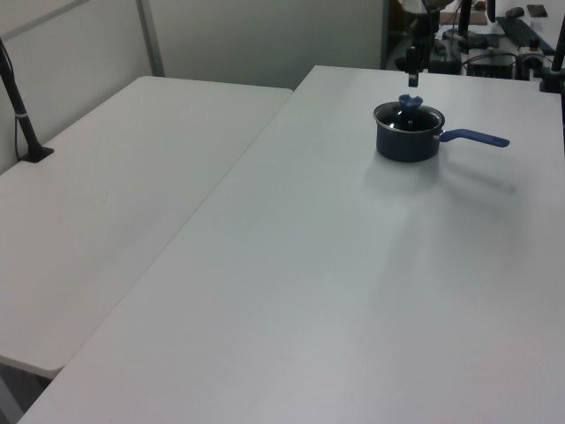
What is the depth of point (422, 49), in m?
1.211
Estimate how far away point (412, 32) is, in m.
1.182
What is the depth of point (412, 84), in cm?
124.3
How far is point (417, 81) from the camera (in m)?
1.239
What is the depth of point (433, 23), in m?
1.165
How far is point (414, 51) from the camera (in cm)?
117.6
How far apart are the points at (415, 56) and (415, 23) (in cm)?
6.8
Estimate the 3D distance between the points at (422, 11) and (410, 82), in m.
0.163
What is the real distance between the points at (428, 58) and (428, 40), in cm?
7.1
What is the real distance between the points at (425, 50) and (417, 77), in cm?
6.0
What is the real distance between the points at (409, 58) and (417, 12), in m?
0.096
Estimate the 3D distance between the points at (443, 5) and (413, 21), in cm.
15.0
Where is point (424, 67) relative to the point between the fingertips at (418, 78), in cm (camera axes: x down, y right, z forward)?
-3.2, 1.9, 2.4
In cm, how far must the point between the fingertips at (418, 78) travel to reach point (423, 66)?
4.4
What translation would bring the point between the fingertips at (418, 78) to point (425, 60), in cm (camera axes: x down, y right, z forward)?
-4.5, 2.0, 1.0
